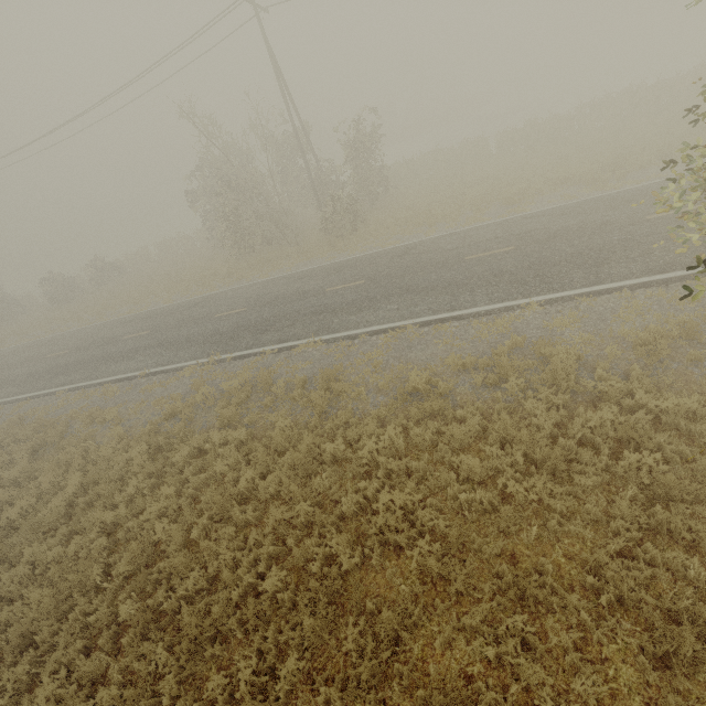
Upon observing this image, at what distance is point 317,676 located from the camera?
202 inches

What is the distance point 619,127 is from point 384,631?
2993cm

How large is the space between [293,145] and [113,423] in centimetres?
2243

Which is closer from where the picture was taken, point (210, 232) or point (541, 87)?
point (210, 232)

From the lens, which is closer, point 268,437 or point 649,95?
point 268,437

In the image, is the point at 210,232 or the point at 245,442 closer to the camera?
the point at 245,442

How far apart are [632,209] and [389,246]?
974cm

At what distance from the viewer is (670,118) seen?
20.4 m

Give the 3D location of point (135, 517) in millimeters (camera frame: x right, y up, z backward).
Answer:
(-5294, -4008, -8578)

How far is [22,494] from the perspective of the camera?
1066 centimetres

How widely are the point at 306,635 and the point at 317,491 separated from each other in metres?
2.49

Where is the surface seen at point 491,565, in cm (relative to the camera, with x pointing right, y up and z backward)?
(222, -341, -566)

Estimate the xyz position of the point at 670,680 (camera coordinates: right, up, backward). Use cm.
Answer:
(374, -386, -417)

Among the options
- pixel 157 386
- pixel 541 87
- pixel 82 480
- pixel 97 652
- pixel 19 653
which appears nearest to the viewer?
pixel 97 652

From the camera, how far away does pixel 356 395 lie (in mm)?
9594

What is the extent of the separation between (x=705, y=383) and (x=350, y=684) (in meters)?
8.26

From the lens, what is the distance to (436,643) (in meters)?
4.94

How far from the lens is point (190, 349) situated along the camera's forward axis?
49.4ft

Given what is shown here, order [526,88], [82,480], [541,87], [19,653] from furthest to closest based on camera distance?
[526,88], [541,87], [82,480], [19,653]

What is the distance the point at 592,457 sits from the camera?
6273 millimetres

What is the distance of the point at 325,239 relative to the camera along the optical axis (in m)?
22.5

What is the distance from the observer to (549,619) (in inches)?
183
